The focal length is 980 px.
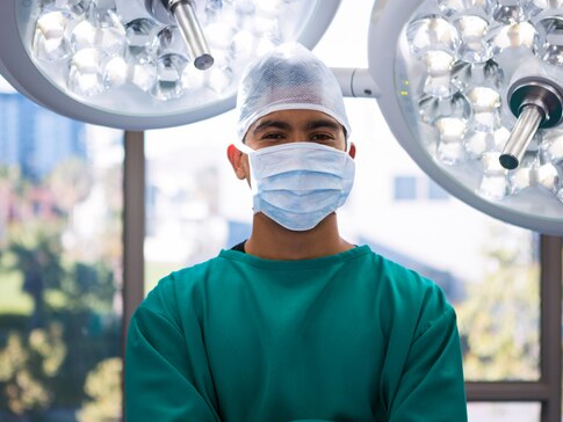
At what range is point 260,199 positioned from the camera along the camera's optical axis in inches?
69.0

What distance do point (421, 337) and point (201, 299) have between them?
0.40m

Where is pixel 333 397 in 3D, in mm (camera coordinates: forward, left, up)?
(1716, -92, -327)

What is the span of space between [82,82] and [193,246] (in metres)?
1.90

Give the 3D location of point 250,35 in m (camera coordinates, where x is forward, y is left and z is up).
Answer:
(1.63, 0.05, 0.29)

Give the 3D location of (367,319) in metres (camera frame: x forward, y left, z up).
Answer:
(1.75, -0.15, -0.19)

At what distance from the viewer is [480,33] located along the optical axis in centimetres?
152

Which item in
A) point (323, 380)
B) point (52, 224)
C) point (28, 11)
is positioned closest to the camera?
point (28, 11)

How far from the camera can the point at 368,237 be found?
11.5 ft

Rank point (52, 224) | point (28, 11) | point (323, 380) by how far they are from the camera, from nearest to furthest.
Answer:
point (28, 11) < point (323, 380) < point (52, 224)

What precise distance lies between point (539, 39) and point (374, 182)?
195cm

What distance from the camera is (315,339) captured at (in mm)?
1739

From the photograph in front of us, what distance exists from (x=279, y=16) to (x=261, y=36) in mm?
49

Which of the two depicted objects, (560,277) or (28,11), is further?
(560,277)

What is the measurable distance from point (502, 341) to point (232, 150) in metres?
2.02

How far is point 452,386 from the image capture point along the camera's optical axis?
1.70 metres

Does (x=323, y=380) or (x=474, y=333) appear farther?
(x=474, y=333)

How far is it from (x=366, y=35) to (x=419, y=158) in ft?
0.74

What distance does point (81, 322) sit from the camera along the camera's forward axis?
3419 millimetres

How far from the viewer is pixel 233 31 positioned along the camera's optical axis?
64.2 inches

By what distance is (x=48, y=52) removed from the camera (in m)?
1.53

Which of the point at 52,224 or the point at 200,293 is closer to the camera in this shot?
the point at 200,293

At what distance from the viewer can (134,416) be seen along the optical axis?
1.74m
